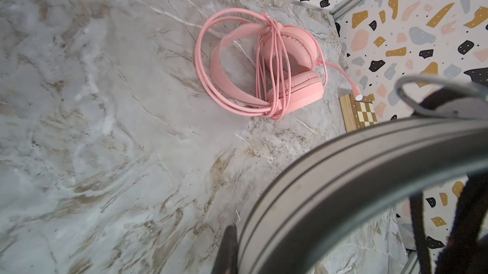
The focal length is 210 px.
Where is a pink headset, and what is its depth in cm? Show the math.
Location: (289, 52)
Endpoints: (270, 117), (287, 25)
Size in the image = √((287 - 270)² + (117 - 25)²) = 94 px
Physical size ≈ 15.9 cm
Depth = focal length · physical size / size in the image = 210 · 15.9 / 94 = 35.5 cm
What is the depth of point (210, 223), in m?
0.290
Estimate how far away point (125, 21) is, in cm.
28.7
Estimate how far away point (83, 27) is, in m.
0.256
